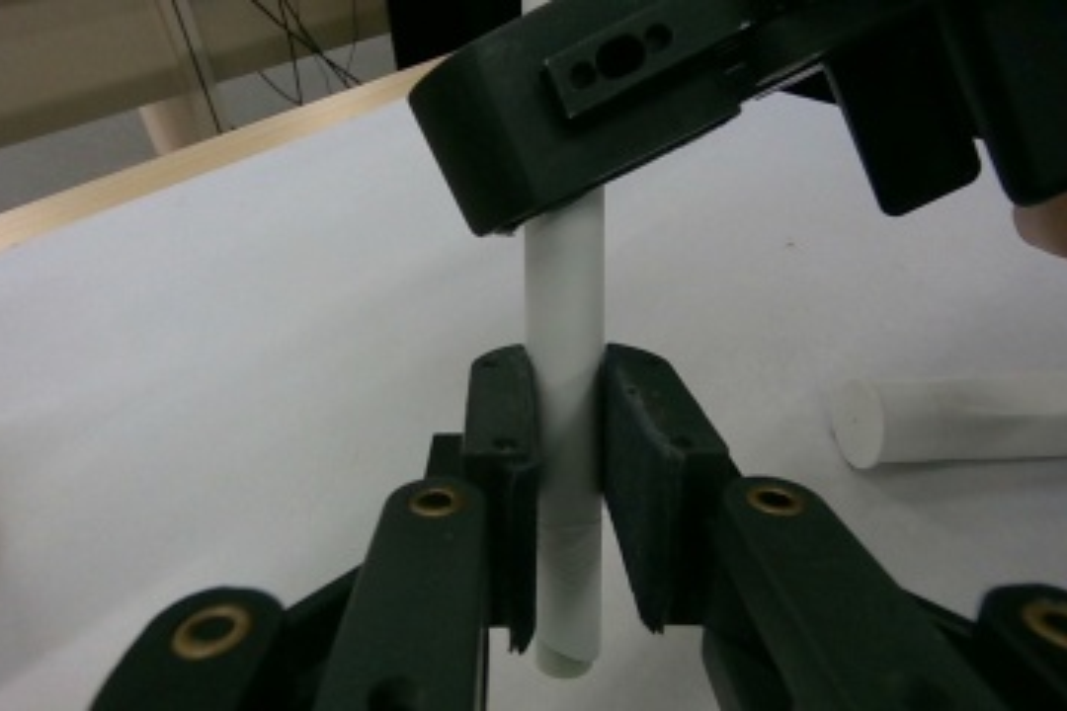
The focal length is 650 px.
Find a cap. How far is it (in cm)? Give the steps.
Position in the image: (991, 416)
Opposite edges: (984, 377), (988, 460)
Size in the image = √((988 − 984)² + (460 − 377)²) = 83 px
Actual size ≈ 2.4 cm
Distance = focal length × actual size ÷ size in the image = 650 × 2.4 ÷ 83 = 18.8 cm
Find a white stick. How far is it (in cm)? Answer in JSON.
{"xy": [567, 445], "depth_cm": 9.5}
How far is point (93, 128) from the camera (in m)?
1.935
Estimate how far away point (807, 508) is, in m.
0.068
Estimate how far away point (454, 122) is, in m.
0.090
